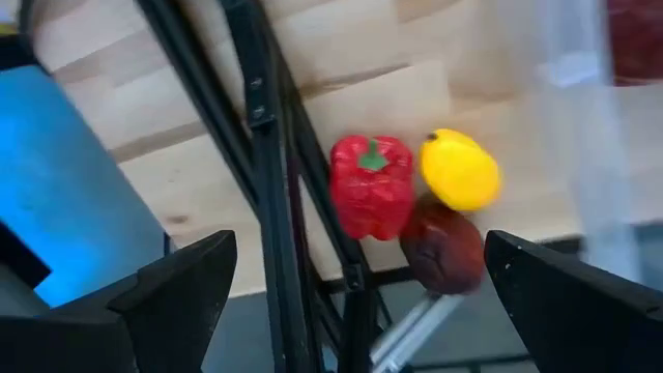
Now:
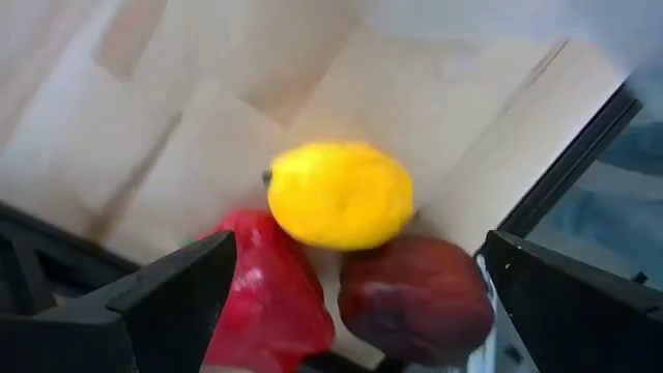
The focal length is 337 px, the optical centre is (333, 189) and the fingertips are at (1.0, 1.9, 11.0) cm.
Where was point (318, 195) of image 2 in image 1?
[458, 167]
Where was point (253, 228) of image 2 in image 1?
[406, 157]
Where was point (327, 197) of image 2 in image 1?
[462, 171]
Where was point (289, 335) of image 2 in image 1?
[386, 223]
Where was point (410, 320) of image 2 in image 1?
[441, 258]
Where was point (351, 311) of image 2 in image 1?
[414, 232]
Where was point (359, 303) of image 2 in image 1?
[422, 231]
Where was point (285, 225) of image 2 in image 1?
[424, 168]
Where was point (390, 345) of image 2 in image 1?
[418, 262]
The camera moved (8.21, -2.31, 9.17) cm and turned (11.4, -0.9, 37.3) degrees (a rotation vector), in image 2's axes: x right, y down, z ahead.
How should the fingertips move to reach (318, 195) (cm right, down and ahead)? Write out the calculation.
In image 1: (458, 167)
Lens distortion: small
With the camera's turn undone = (458, 167) rotated by (-11.4, 0.9, -37.3) degrees = (444, 157)
Disparity in x = 444 − 318 = 126 px
Pixels from centre = 444 − 333 = 111 px
Depth = (focal length × move right − pixels from centre × move ahead) / disparity = (337 × 8.21 − 111 × 9.17) / 126 = (2766.77 − 1017.87) / 126 = 1748.9 / 126 = 13.9 cm
Right of the camera = (x − centre x) × depth / focal length = (318 − 333) × 13.9 / 337 = -0.6 cm
Down from the camera = (y − centre y) × depth / focal length = (195 − 189) × 13.9 / 337 = 0.2 cm
Offset = (right, down, depth) − fingertips = (-0.6, 0.2, 13.9) − (1.0, 1.9, 11.0) = (-1.6, -1.7, 2.9) cm
Between the fingers? no
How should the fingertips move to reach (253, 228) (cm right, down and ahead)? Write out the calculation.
In image 1: (406, 157)
Lens distortion: small
With the camera's turn undone = (406, 157) rotated by (-11.4, 0.9, -37.3) degrees = (397, 180)
Disparity in x = 397 − 253 = 144 px
Pixels from centre = 397 − 333 = 64 px
Depth = (focal length × move right − pixels from centre × move ahead) / disparity = (337 × 8.21 − 64 × 9.17) / 144 = (2766.77 − 586.88) / 144 = 2179.89 / 144 = 15.1 cm
Right of the camera = (x − centre x) × depth / focal length = (253 − 333) × 15.1 / 337 = -3.6 cm
Down from the camera = (y − centre y) × depth / focal length = (228 − 189) × 15.1 / 337 = 1.7 cm
Offset = (right, down, depth) − fingertips = (-3.6, 1.7, 15.1) − (1.0, 1.9, 11.0) = (-4.6, -0.2, 4.1) cm
Between the fingers? no
